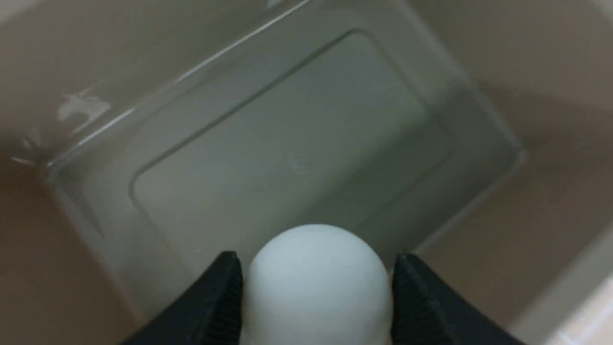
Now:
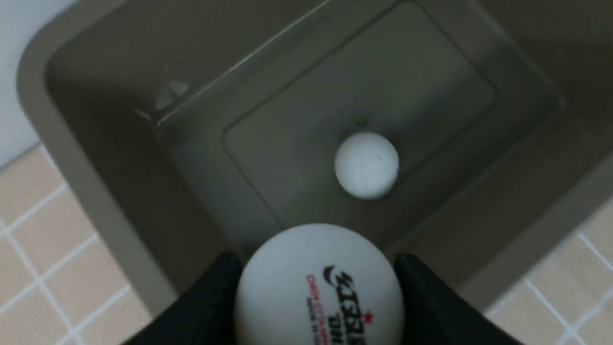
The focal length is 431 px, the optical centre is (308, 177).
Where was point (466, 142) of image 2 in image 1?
[417, 196]
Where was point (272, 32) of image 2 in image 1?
[198, 56]
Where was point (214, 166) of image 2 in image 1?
[119, 221]
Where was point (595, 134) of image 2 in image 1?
[558, 205]
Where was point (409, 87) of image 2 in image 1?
[357, 131]
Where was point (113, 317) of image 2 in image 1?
out of view
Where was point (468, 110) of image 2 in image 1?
[421, 160]
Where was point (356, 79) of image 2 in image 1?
[297, 119]
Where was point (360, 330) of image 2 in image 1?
moved
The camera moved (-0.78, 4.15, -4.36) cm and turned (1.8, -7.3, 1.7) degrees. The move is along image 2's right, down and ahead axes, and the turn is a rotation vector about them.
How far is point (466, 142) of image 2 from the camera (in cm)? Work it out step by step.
Match in image 1: (417, 196)
Lens distortion: small
With the camera's turn undone = (417, 196) rotated by (-1.8, 7.3, -1.7) degrees = (479, 206)
Parallax in y = 206 - 142 = 64 px
Pixels from centre = 206 - 177 = 29 px
Depth = (focal length * move down - pixels from centre * move ahead) / parallax = (431 * 4.15 - 29 * (-4.36)) / 64 = (1788.65 - (-126.44)) / 64 = 1915.09 / 64 = 29.9 cm
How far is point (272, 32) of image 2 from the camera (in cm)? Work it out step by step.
Match in image 1: (198, 56)
Lens distortion: small
With the camera's turn undone = (198, 56) rotated by (-1.8, 7.3, -1.7) degrees = (252, 76)
Parallax in y = 76 - 32 = 44 px
Pixels from centre = 76 - 177 = -101 px
Depth = (focal length * move down - pixels from centre * move ahead) / parallax = (431 * 4.15 - (-101) * (-4.36)) / 44 = (1788.65 - 440.36) / 44 = 1348.29 / 44 = 30.6 cm
